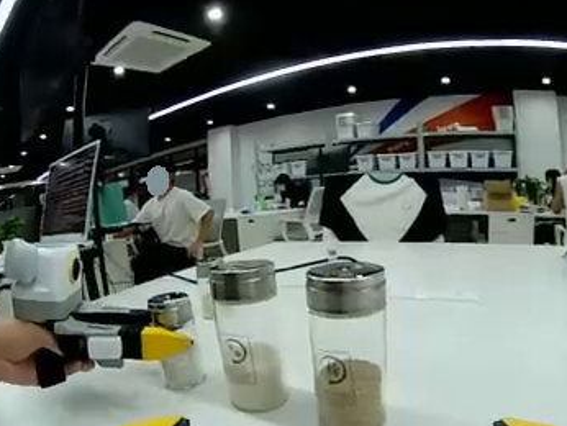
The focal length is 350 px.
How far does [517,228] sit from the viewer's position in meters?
2.25

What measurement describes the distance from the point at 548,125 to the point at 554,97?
0.48 metres

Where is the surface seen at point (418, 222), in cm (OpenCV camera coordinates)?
(48.4, 2.5, 118.4)

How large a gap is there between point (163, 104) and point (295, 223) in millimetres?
3107

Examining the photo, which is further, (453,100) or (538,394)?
(453,100)

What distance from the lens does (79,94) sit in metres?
0.85

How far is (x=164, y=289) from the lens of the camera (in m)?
0.74

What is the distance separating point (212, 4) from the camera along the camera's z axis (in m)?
2.76

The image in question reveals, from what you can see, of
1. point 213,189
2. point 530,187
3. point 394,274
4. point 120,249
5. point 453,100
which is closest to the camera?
point 394,274

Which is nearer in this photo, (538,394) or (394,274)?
(538,394)

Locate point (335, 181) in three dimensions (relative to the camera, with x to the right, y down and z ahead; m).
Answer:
(0.197, -0.126, 1.335)

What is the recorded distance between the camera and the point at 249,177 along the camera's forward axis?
6.06 meters

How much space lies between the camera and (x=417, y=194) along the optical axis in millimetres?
1223

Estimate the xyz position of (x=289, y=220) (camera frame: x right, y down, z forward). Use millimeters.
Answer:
(61, 79, 3753)

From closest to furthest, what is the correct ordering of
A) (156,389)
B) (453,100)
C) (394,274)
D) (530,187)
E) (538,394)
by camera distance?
(538,394), (156,389), (394,274), (530,187), (453,100)

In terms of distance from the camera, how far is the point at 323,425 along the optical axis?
21.9cm

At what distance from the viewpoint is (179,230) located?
243.0cm

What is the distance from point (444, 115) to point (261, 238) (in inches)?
131.81

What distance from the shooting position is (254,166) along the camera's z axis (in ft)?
19.82

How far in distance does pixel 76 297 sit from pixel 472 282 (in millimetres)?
622

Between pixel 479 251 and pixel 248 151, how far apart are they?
18.102 feet

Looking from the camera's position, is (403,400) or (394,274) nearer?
(403,400)

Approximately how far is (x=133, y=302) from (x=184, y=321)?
16.07 inches
